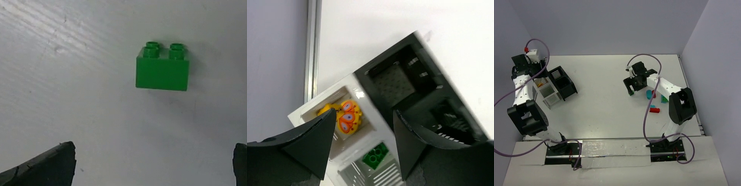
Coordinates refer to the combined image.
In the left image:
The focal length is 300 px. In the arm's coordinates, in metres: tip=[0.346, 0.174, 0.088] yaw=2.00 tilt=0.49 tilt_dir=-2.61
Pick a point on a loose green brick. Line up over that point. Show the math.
Loose green brick: pixel (162, 68)
Spot straight below the gripper: (162, 99)
Error right in the picture ≈ 0.002 m
Error up in the picture ≈ 0.030 m
Picture right, in the arm's axes = (cos(yaw), sin(yaw)) = (cos(2.00), sin(2.00)) = (-0.416, 0.909)
Picture up, in the arm's axes = (-sin(yaw), cos(yaw)) = (-0.909, -0.416)
Move = error right × picture right + error up × picture up = 0.002 × (-0.416, 0.909) + 0.030 × (-0.909, -0.416) = (-0.028, -0.011) m
Target = tip + move = (0.346, 0.174) + (-0.028, -0.011) = (0.318, 0.163) m
Distance to move = √((-0.028)² + (-0.011)²) = 0.030 m
Lined up to begin with (within 0.02 m)? 0.030 ≥ 0.02, so no
